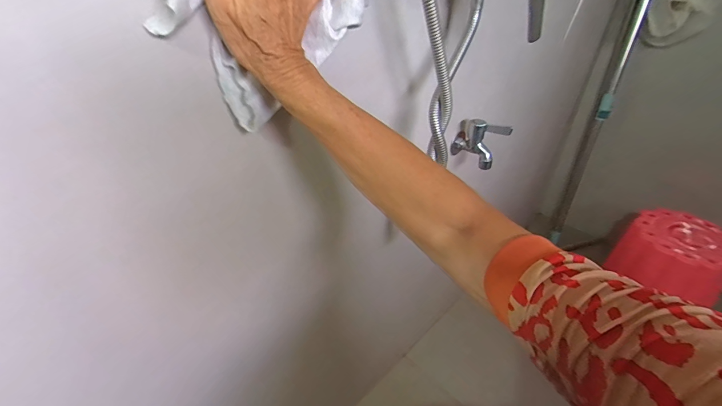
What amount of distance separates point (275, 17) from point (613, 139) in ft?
3.967

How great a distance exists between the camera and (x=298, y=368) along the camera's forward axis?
2.046ft

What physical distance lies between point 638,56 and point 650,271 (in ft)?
1.972

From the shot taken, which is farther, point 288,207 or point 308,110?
point 288,207

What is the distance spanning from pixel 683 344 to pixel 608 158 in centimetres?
126.7

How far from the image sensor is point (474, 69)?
1.218 meters

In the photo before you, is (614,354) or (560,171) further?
(560,171)

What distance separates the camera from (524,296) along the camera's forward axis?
0.225 m

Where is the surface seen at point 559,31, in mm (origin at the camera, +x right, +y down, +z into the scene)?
(567, -490, 1002)

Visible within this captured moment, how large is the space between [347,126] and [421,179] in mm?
74

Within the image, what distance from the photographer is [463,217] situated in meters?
0.280

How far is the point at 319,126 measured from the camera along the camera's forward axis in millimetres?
284

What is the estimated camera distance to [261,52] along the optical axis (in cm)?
26.3

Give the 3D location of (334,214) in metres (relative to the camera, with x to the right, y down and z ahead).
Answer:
(-0.034, 0.015, 0.452)

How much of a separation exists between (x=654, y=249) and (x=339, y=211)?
2.944 feet

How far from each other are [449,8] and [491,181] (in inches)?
39.64

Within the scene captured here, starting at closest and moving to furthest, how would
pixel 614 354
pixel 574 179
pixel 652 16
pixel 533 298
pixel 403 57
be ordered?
pixel 614 354 < pixel 533 298 < pixel 403 57 < pixel 652 16 < pixel 574 179

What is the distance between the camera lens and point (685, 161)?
3.539 feet

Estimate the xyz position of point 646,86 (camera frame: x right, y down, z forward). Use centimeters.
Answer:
(86.6, -35.4, 106.3)

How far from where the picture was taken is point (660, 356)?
0.171 m

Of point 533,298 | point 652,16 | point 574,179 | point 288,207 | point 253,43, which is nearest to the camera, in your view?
point 533,298

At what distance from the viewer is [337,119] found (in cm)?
28.1

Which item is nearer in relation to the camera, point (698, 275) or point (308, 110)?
point (308, 110)
